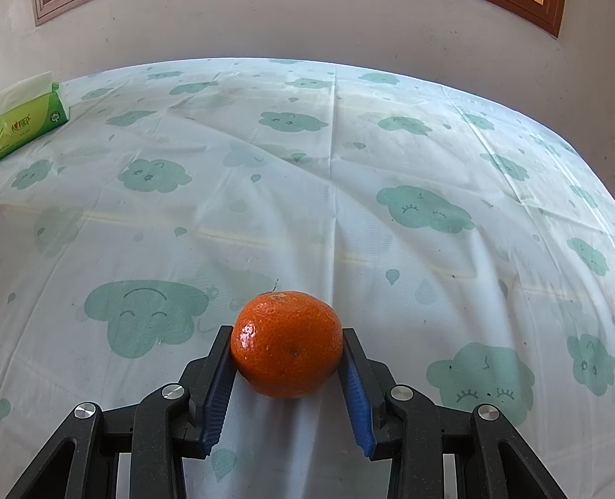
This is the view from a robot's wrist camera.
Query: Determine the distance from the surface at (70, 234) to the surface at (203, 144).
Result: Around 13.0 cm.
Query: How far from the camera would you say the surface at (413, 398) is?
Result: Around 7.2 cm.
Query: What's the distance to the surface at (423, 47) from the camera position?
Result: Around 54.9 cm.
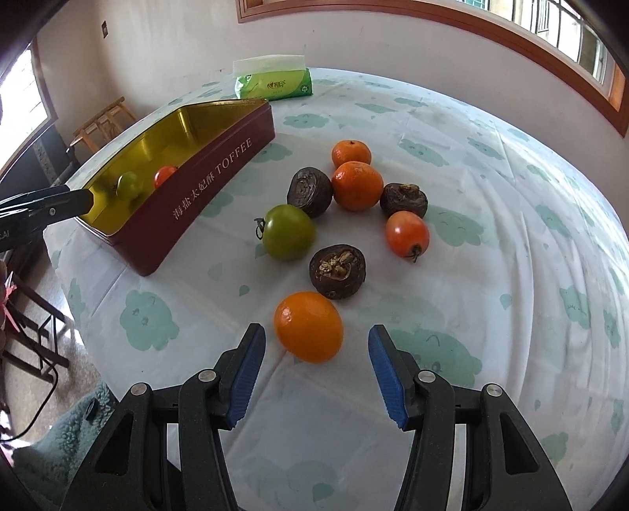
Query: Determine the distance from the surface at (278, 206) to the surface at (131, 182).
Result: Around 20.0 cm.
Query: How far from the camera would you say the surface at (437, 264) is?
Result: Around 16.4 cm.
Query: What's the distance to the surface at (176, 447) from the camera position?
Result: Around 9.9 cm.
